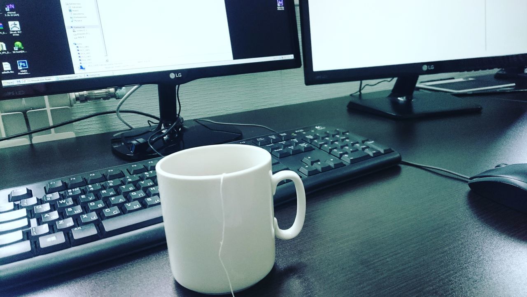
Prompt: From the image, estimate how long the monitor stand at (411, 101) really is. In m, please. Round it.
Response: Roughly 0.24 m

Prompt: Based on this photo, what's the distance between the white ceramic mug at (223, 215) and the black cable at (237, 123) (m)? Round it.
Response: Roughly 0.47 m

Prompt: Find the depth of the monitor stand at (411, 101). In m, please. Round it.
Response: Roughly 0.87 m

